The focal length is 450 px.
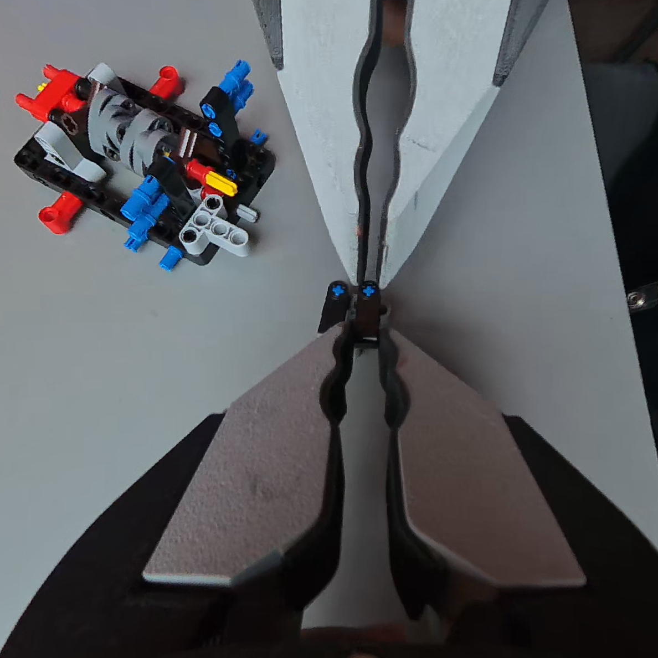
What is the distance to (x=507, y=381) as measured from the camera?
0.162m

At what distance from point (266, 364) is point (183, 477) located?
91mm

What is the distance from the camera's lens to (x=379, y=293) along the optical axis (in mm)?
148

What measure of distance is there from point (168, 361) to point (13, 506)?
70 millimetres

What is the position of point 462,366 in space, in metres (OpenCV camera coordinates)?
(0.051, 0.015, 0.165)

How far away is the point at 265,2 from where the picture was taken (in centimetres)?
13.0

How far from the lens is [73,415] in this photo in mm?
169

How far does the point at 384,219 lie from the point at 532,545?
10.1 centimetres

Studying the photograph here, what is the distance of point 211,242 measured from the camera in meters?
0.184

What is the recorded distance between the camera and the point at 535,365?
0.536 feet

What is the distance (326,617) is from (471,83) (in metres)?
0.165

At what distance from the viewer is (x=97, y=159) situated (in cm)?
20.7

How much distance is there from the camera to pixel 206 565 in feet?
0.212

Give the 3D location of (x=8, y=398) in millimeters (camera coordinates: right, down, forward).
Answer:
(-116, 27, 172)

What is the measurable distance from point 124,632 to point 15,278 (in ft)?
0.571

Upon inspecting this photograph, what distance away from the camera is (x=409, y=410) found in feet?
0.310

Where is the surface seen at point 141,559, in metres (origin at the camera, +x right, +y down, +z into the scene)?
(-0.028, 0.035, 0.066)
